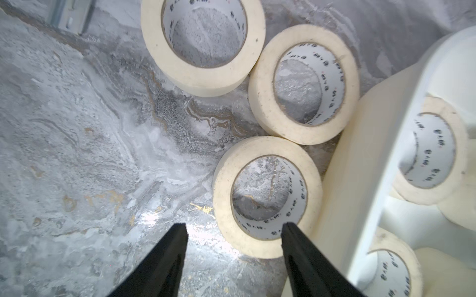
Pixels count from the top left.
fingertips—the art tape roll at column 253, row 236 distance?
My estimate: 0.08 m.
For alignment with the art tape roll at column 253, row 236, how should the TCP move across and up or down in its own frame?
Move the gripper 0.02 m to the right and 0.07 m down.
